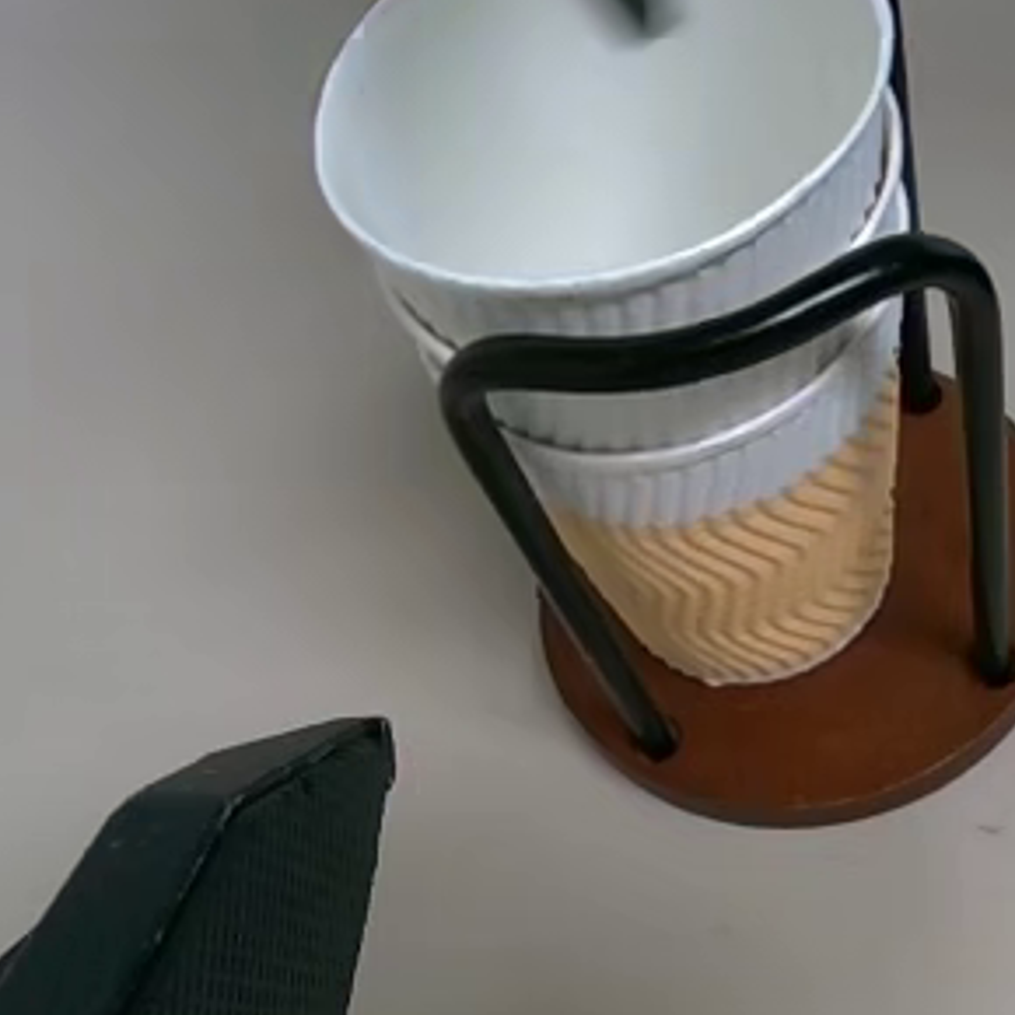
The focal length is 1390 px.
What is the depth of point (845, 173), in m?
0.152
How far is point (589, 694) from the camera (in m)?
0.261
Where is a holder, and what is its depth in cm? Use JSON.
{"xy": [866, 733], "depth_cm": 24.5}
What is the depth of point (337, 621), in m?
0.287
